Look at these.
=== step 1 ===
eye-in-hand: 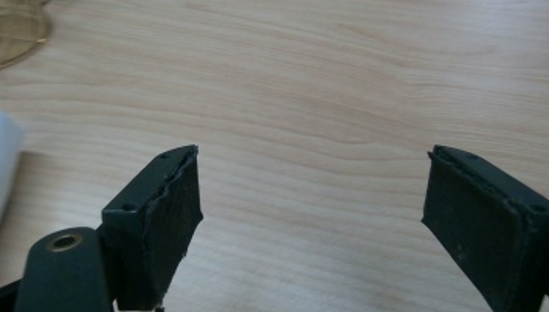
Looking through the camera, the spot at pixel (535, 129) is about 162 mm away.
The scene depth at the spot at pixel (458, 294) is 124 mm.
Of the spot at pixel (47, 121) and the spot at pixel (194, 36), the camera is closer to the spot at pixel (47, 121).
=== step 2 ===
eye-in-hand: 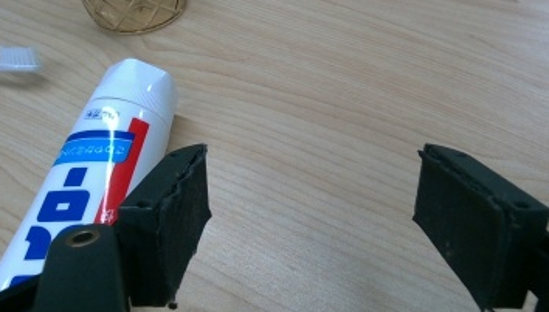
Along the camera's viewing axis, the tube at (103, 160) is 135 mm out.
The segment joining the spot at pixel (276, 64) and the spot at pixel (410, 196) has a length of 112 mm.
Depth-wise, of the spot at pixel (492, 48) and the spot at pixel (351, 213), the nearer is the spot at pixel (351, 213).
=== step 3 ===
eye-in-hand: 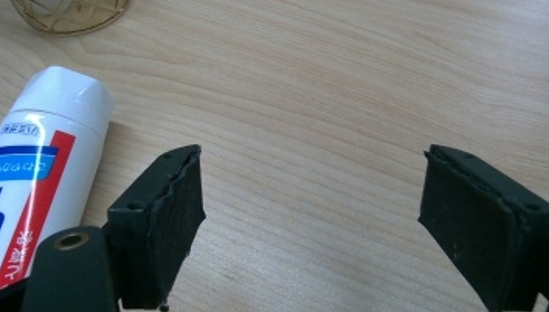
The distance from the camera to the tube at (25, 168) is 129 mm.
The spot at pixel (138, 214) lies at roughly 65 mm from the camera.
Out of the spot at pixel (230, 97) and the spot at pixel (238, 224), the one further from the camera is the spot at pixel (230, 97).
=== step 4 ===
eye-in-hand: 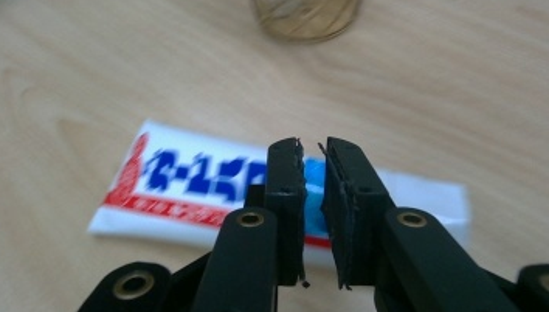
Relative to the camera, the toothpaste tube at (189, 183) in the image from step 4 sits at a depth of 161 mm.
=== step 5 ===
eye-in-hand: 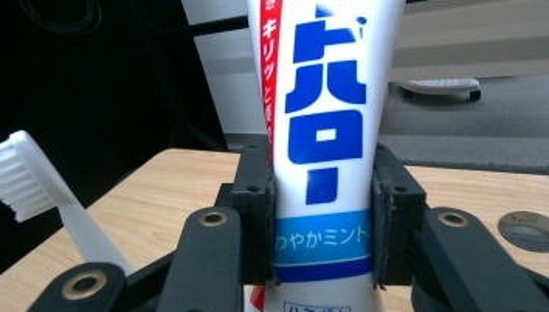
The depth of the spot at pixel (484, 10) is 1020 mm.
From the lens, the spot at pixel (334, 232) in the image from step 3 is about 150 mm away.
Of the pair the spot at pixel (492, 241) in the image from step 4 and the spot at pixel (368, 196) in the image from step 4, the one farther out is the spot at pixel (492, 241) in the image from step 4.
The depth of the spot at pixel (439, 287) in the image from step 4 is 52 mm.
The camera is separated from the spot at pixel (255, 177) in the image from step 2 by 166 mm.
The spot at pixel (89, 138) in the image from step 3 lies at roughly 148 mm from the camera.
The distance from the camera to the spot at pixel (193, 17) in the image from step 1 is 238 mm.
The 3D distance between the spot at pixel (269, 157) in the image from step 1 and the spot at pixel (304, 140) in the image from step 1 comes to 20 mm.
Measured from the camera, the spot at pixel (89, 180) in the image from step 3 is 149 mm away.
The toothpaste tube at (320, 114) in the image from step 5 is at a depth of 84 mm.
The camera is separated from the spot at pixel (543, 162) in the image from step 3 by 167 mm.
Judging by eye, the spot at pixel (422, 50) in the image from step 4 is 192 mm from the camera.
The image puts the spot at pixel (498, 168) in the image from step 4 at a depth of 153 mm.
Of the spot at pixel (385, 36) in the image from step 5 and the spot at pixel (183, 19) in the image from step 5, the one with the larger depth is the spot at pixel (183, 19) in the image from step 5.
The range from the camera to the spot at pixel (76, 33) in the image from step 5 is 1175 mm.
